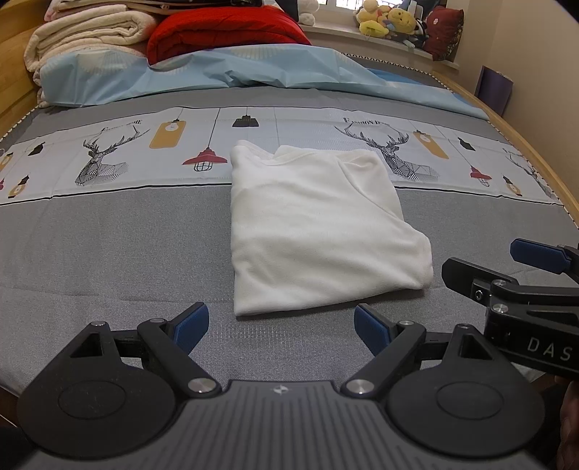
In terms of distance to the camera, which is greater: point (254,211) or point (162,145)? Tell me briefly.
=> Comparing point (254,211) with point (162,145), the object at greater depth is point (162,145).
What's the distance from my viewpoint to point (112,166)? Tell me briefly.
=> In camera coordinates, point (112,166) has a depth of 43.8 centimetres.
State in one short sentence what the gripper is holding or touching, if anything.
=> The gripper is open and isn't holding anything.
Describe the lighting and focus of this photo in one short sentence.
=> The photo is evenly lit and in sharp focus.
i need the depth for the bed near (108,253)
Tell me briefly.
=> Looking through the camera, the bed near (108,253) is about 31.2 centimetres away.
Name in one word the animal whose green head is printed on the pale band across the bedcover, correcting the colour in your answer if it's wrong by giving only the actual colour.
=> Grey
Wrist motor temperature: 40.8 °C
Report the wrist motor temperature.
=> 40.8 °C
